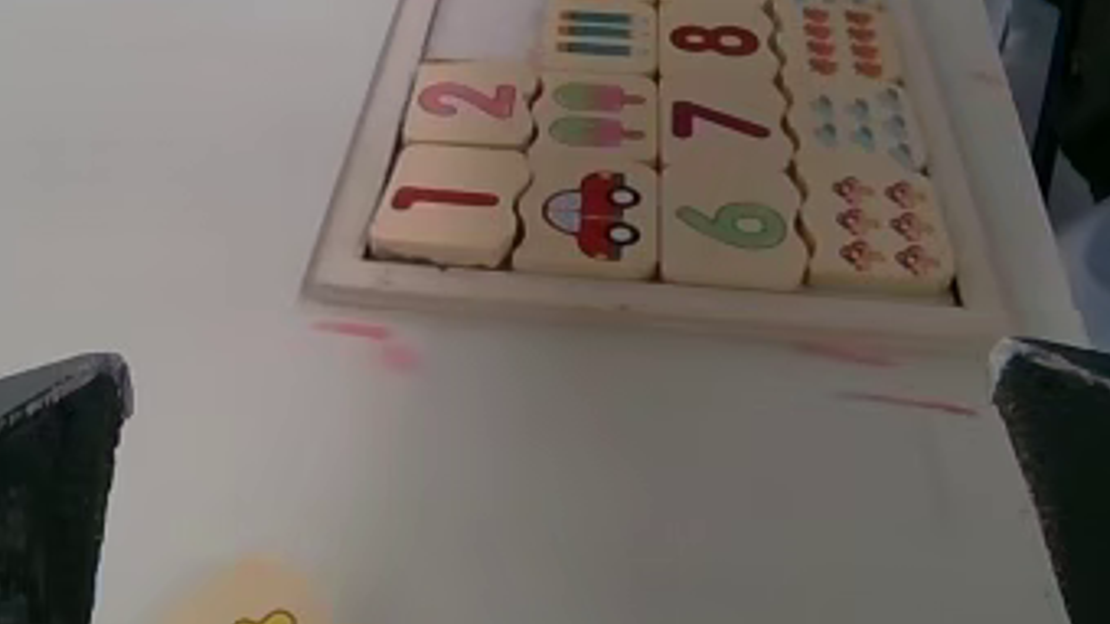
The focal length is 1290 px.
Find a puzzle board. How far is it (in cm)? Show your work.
Position in the image: (657, 102)
Opposite edges: (372, 86), (949, 122)
Size in the image = sqrt((949 - 372)**2 + (122 - 86)**2) = 578 px
Physical size ~ 12.9 cm
Depth = focal length * physical size / size in the image = 1290 * 12.9 / 578 = 28.8 cm
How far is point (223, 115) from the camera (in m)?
0.299
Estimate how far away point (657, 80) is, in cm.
29.6
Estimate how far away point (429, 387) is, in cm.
22.8
